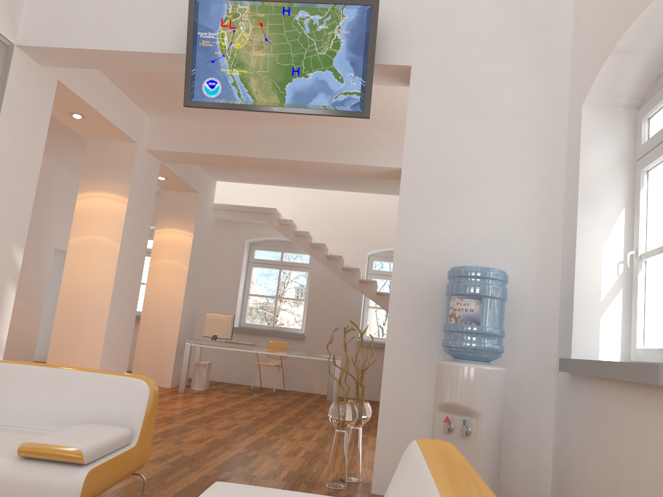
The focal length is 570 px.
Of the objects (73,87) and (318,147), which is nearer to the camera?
(73,87)

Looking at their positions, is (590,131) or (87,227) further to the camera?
(87,227)

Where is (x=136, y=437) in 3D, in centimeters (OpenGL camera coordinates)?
(-95, -92, -279)

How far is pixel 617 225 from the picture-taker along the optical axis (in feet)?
11.7

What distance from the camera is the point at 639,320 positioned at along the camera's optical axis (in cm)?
334

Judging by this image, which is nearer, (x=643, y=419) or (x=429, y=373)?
(x=643, y=419)

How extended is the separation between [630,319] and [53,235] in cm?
906

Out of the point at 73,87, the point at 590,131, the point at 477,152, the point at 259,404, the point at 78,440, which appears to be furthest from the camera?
the point at 259,404

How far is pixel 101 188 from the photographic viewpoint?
6.74 metres

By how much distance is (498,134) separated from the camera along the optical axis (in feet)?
13.3

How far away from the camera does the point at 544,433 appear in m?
3.69

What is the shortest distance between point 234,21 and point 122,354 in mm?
4386

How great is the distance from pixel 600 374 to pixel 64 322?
18.8ft

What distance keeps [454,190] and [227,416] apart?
383 cm

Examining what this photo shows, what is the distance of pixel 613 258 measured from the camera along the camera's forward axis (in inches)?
139

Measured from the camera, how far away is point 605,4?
135 inches

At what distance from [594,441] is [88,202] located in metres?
5.85

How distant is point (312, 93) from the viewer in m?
4.15

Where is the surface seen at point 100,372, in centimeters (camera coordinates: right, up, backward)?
(-119, -64, -295)

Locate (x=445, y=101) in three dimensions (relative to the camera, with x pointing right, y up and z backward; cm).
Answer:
(82, 106, -413)

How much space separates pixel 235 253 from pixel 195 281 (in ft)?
5.51

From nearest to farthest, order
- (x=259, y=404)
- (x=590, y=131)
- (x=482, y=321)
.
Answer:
(x=482, y=321) < (x=590, y=131) < (x=259, y=404)

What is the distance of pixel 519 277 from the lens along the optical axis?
12.7 ft
